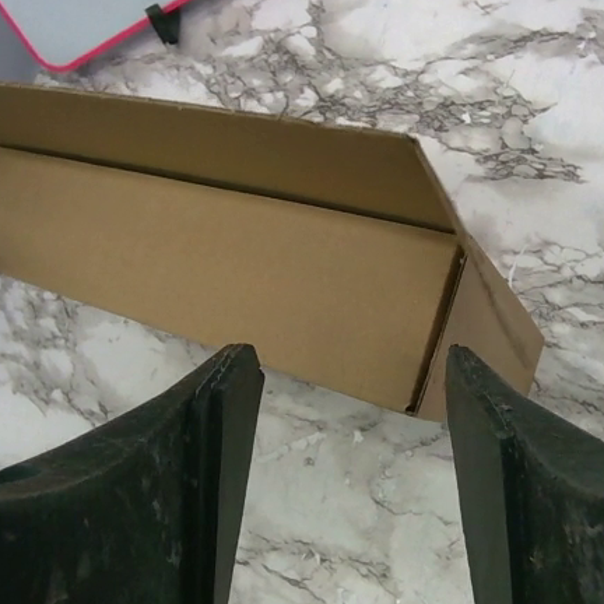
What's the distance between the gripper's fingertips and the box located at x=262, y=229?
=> approximately 3.7 inches
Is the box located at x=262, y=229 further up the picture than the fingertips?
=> yes
